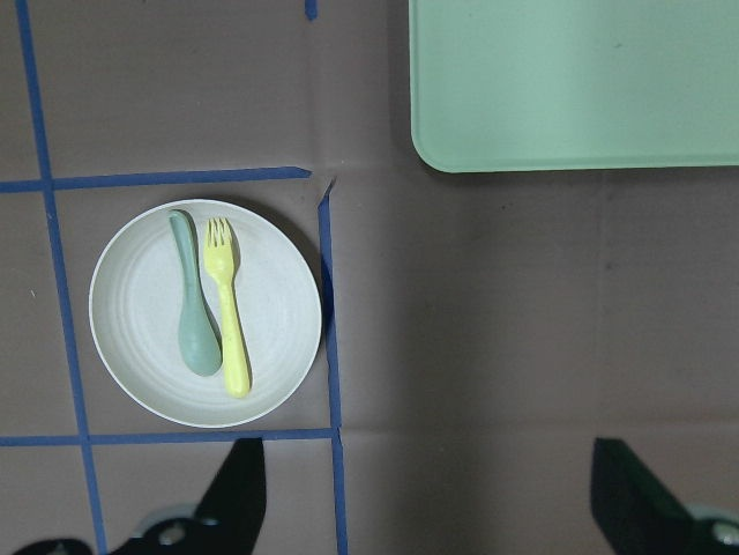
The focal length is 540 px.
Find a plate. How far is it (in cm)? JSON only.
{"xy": [136, 278], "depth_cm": 47.8}
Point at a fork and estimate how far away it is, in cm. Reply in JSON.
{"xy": [219, 242], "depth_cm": 45.9}
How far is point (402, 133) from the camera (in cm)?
45.0
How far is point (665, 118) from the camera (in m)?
0.440
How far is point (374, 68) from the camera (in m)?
0.440
